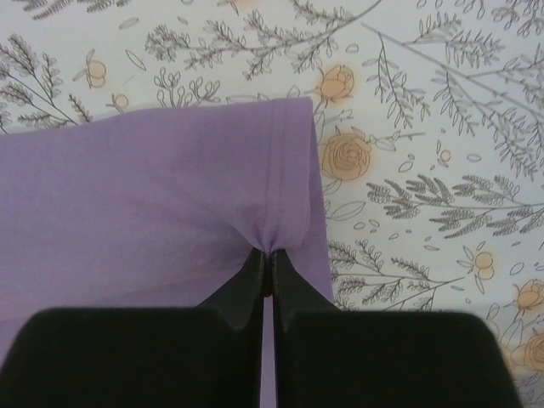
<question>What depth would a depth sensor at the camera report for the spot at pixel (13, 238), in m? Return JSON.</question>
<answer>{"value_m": 0.177}</answer>
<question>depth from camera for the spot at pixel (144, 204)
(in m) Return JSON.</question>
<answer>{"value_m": 0.172}</answer>
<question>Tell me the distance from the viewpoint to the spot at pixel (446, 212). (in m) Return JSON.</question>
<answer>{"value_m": 0.192}</answer>
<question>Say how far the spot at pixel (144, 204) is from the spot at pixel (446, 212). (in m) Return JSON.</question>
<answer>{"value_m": 0.168}</answer>
